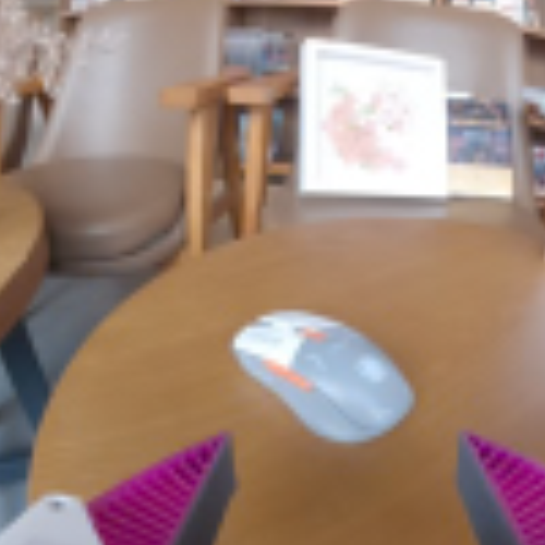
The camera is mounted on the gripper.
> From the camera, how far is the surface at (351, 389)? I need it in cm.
27.0 cm
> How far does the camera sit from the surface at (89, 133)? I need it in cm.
111.3 cm
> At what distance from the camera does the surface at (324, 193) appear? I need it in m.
0.840 m
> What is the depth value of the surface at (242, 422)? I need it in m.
0.284 m
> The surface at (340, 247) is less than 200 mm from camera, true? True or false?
false
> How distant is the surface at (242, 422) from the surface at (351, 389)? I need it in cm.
7.1 cm
